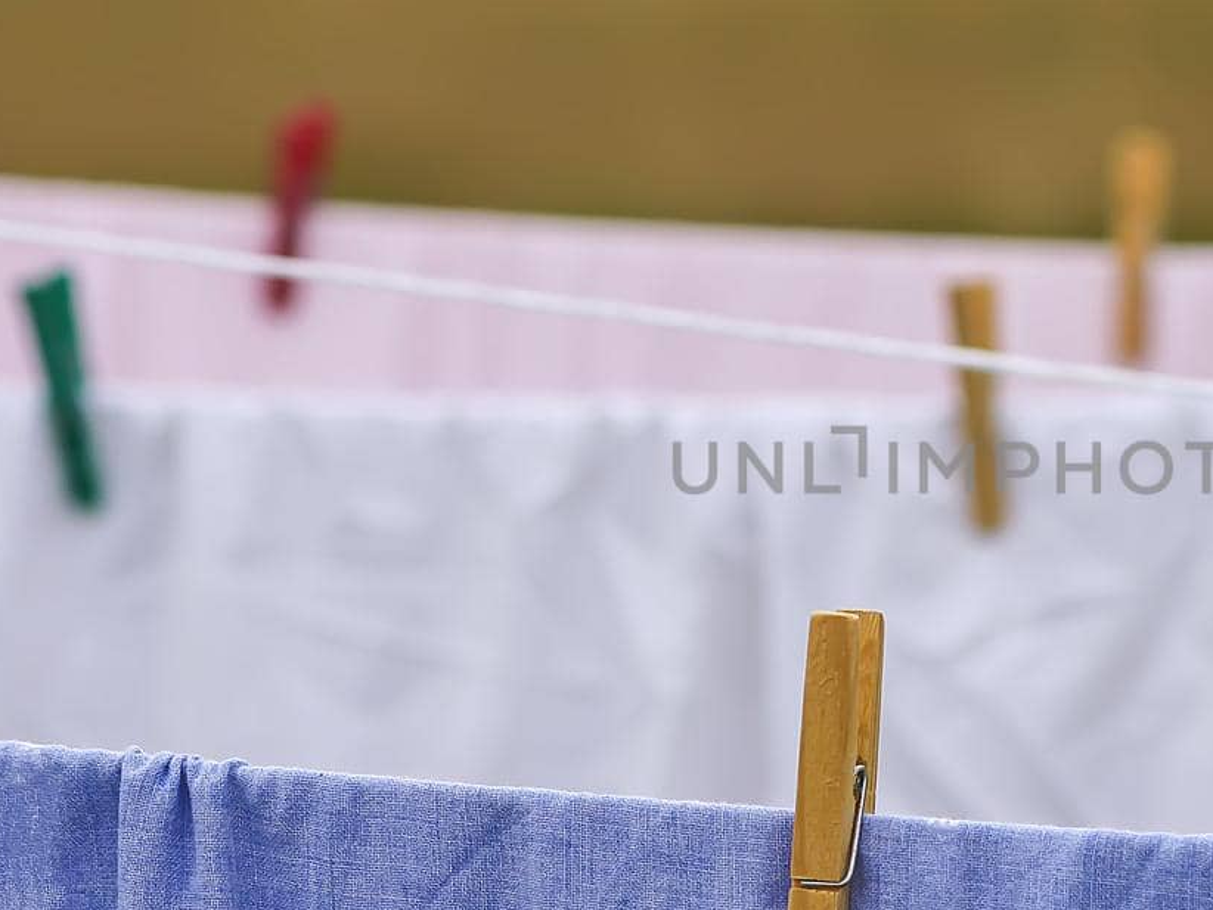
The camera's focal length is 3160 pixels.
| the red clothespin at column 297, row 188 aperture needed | 1.3 centimetres |
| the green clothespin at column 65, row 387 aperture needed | 1.0 centimetres |
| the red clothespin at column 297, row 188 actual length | 6.9 centimetres |
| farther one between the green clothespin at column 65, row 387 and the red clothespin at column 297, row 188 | the red clothespin |
